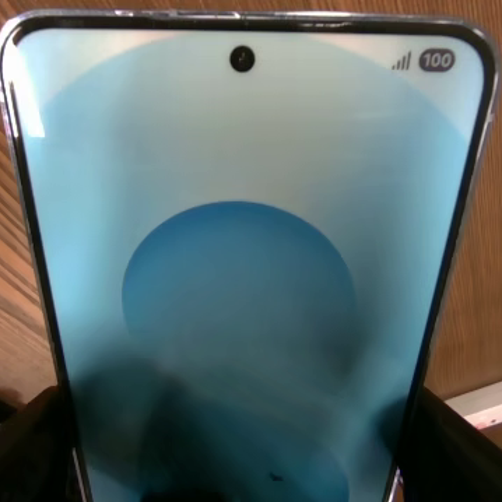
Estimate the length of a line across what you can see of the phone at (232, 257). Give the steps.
Physical span ≈ 7.4 cm
Opposite edges: (34, 257), (450, 257)
Span in the image = 450 − 34 = 416 px
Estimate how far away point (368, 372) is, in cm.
8.8
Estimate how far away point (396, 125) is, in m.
0.070
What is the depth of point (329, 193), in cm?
7.5
